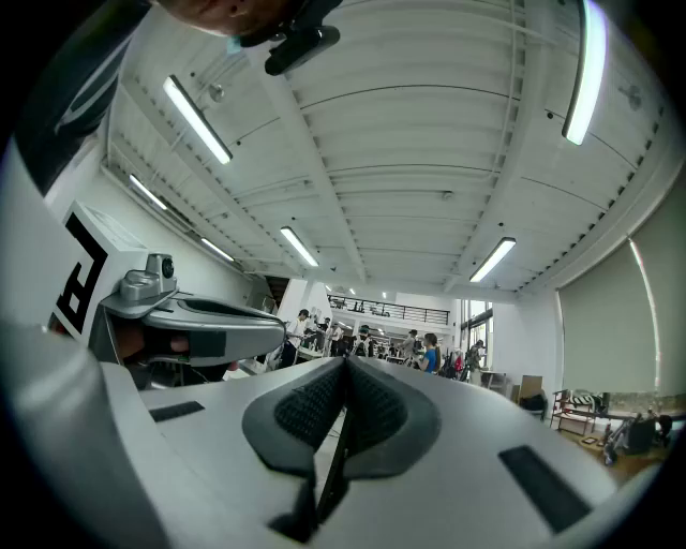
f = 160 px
Prompt: Depth reading at the spot at pixel 268,171 in cm? No need to be exact. Answer in JSON.
Response: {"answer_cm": 211}

Prompt: Depth reading at the spot at pixel 420,248 in cm? No need to be exact. Answer in JSON.
Response: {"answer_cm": 296}

Prompt: Depth reading at the spot at pixel 251,222 in cm? No need to be exact. Answer in JSON.
Response: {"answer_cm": 340}

Prompt: Depth reading at the spot at pixel 338,228 in cm? No need to be exact. Answer in JSON.
Response: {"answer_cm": 280}

Prompt: Depth reading at the spot at pixel 393,271 in cm? No need to be exact. Answer in JSON.
Response: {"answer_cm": 407}

Prompt: Depth reading at the spot at pixel 274,161 in cm? No need to be exact. Answer in JSON.
Response: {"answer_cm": 194}

